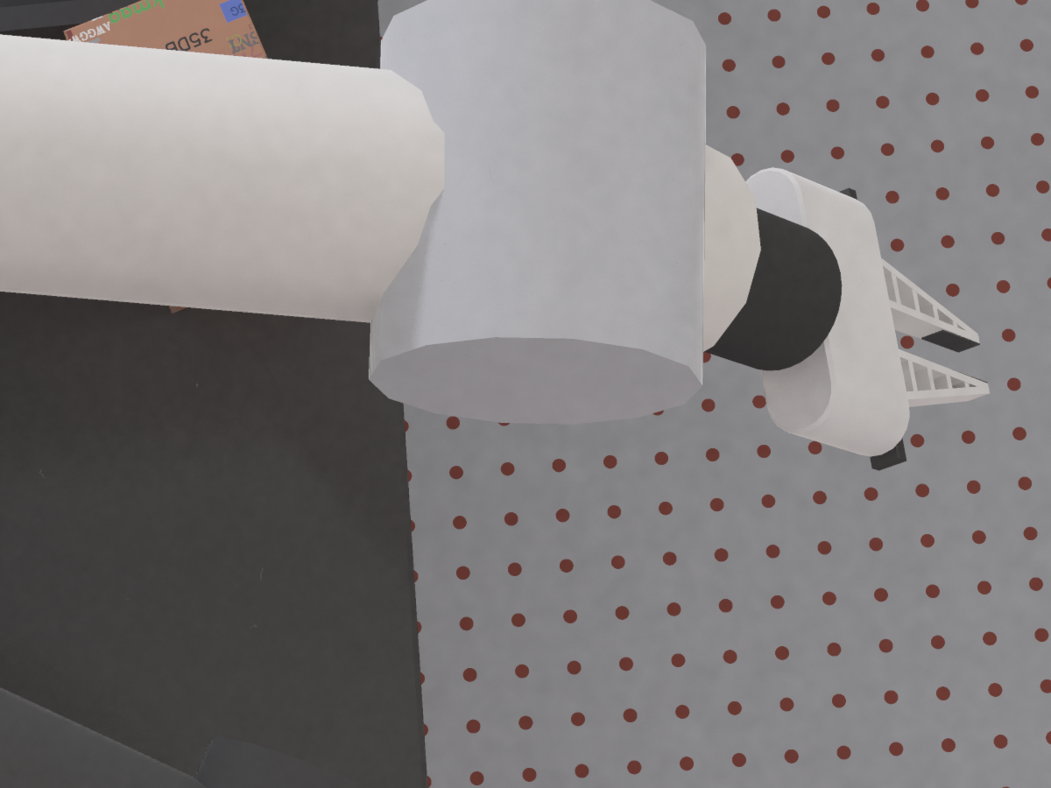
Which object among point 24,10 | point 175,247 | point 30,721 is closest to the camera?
point 30,721

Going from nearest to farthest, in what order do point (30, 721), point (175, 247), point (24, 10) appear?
point (30, 721)
point (175, 247)
point (24, 10)

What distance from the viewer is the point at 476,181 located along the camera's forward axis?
1.131 m

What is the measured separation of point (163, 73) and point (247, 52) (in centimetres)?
27.6

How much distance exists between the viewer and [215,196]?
1.131 m

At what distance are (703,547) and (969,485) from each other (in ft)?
0.629

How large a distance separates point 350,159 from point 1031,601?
1.404 meters

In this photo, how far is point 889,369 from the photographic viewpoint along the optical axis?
1.313m

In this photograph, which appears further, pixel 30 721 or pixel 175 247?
pixel 175 247

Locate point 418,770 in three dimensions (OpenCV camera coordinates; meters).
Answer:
(-0.046, 0.163, 1.535)

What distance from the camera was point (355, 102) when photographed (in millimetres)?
1145

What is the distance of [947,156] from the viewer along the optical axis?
2.545 metres

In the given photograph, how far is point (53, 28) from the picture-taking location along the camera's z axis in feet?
4.919

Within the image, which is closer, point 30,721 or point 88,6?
point 30,721

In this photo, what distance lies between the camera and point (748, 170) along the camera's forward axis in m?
2.542

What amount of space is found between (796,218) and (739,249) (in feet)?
0.340

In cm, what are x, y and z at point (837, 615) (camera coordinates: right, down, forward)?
(21.7, 15.3, 245.8)

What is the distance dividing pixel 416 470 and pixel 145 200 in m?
1.361

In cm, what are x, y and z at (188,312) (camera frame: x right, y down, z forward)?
(-15.1, -3.7, 158.9)

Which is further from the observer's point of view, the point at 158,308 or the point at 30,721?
the point at 158,308

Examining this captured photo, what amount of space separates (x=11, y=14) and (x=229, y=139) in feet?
1.293

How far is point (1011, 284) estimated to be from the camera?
252.0 cm

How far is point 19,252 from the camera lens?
1137mm
